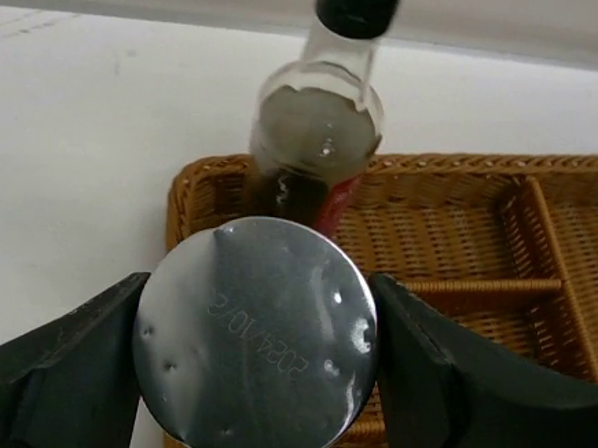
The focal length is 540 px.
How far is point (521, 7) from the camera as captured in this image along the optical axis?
1.813 ft

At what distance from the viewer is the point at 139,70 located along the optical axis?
0.482m

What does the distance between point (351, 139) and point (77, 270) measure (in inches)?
9.42

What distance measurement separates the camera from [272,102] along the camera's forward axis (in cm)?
26.3

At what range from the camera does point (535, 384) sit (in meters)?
0.073

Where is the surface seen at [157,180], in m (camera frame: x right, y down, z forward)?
(-0.115, -0.035, 0.431)

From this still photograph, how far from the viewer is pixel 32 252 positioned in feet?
1.267

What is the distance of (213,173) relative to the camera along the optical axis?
1.220 feet

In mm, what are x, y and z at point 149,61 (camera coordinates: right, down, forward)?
(-139, -150, 490)

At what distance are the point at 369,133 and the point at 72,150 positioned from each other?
0.281 metres

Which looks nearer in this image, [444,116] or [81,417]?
[81,417]

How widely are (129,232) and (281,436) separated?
325 mm

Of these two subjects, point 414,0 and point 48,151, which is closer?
point 48,151

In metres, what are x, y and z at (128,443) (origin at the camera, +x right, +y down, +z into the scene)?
(-0.040, 0.051, 0.123)

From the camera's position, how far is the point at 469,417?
2.98 inches

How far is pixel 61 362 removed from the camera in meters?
0.085

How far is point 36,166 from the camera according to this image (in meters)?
0.420

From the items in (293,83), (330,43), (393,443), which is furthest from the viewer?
(293,83)

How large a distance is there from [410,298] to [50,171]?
377 millimetres

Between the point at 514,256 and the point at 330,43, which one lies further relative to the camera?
the point at 514,256

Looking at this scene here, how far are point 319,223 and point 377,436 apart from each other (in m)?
0.133

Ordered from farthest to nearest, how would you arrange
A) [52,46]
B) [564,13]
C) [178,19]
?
[564,13] > [178,19] > [52,46]

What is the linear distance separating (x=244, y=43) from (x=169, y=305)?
446 mm
